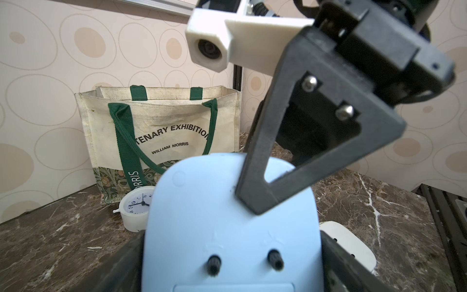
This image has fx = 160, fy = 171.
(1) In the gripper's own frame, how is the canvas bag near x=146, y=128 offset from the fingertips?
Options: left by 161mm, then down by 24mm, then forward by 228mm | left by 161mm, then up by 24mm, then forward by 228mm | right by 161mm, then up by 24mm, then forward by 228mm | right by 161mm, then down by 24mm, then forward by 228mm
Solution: left by 161mm, then down by 24mm, then forward by 228mm
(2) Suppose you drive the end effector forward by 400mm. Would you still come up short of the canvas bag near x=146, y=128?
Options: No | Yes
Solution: No
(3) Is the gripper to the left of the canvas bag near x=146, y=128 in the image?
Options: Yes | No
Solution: No
